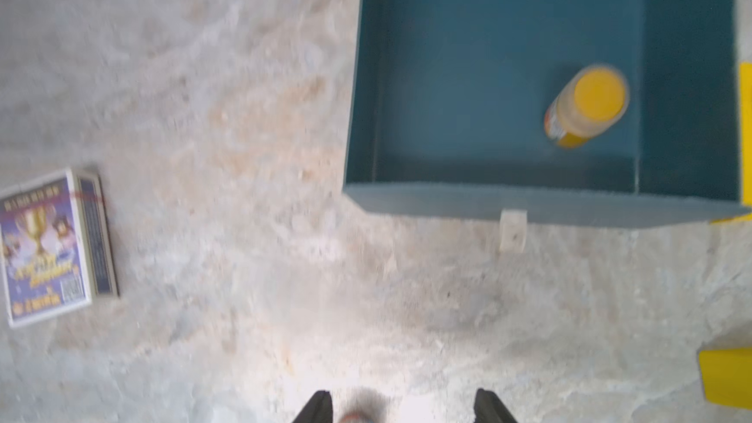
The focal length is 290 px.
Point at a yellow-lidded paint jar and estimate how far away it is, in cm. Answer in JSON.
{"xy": [589, 105], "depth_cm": 16.3}
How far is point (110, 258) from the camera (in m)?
0.21
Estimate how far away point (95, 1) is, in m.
0.24
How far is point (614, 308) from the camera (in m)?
0.19
